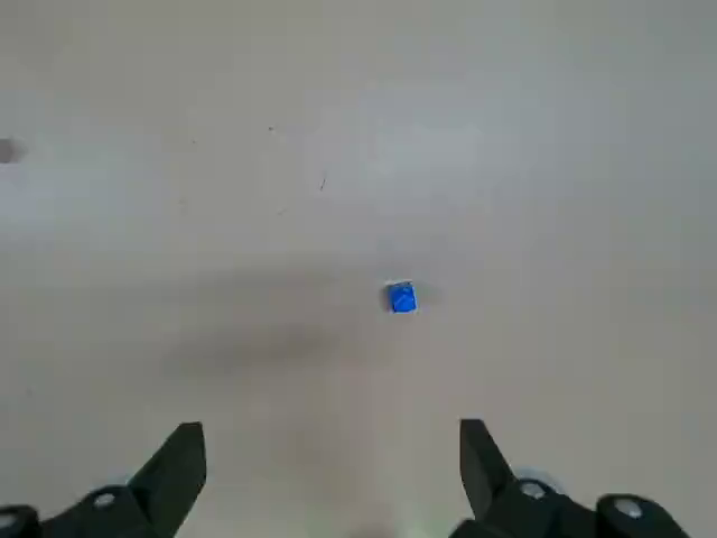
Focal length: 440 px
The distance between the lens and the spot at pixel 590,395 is 631 mm.
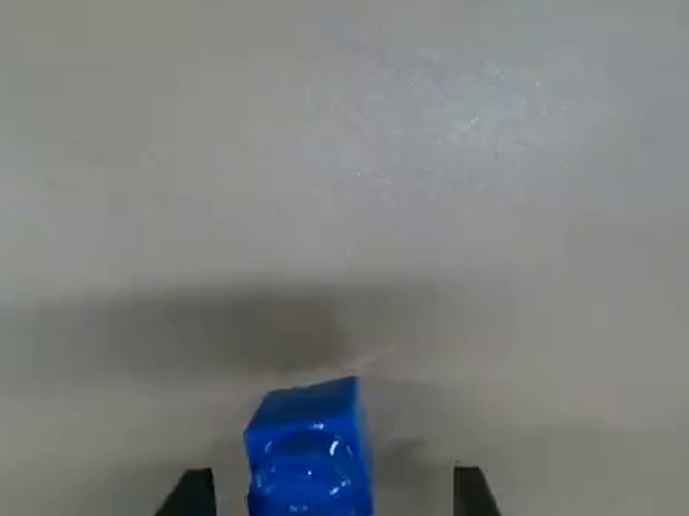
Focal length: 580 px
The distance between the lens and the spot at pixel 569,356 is 183 mm.
